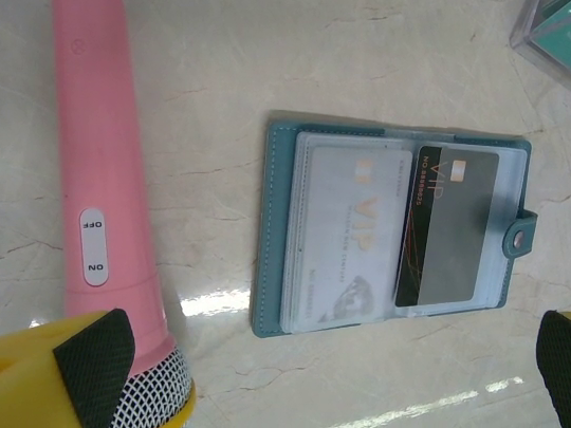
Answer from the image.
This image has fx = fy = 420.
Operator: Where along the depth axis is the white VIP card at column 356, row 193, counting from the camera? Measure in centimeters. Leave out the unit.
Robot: 19.6
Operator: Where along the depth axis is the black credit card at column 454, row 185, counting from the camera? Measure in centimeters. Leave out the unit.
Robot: 21.7
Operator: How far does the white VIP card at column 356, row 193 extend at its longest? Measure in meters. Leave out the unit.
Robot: 0.088
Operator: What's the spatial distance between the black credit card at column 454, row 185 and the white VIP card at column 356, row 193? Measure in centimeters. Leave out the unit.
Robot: 5.6
